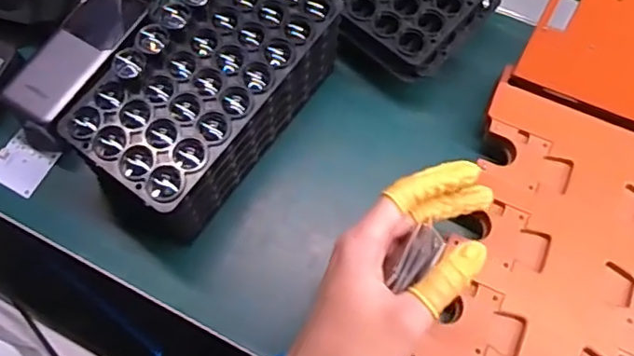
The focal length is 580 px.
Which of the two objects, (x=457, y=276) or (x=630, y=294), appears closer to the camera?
(x=457, y=276)

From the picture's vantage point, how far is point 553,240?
420mm

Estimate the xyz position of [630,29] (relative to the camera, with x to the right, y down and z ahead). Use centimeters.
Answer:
(21.3, -10.4, 41.4)

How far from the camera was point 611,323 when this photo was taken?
0.403 m

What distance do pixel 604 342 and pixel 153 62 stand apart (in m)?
0.342

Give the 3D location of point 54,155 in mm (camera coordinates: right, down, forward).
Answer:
(-210, -19, 449)

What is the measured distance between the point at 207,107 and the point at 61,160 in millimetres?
153

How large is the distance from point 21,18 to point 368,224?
337mm

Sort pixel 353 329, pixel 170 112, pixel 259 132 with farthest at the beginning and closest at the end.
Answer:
pixel 259 132 > pixel 170 112 > pixel 353 329

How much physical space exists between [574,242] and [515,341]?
0.266ft

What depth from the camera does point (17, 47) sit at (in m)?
0.451

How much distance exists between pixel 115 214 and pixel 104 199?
0.56 inches

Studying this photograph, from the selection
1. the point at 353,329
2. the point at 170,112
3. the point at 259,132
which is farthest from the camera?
the point at 259,132

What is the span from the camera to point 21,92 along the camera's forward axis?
413 mm

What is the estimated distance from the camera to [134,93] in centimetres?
37.9

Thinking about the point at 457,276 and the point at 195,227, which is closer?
the point at 457,276

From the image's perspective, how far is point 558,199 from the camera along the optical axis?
0.430 meters

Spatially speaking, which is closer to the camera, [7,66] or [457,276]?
[457,276]

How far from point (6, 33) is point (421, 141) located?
0.353 meters

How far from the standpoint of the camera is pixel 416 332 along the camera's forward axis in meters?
0.327

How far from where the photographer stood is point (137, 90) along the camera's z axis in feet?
1.246

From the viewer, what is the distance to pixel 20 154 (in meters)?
0.448

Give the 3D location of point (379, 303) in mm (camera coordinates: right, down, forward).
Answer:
(32, 66, 329)
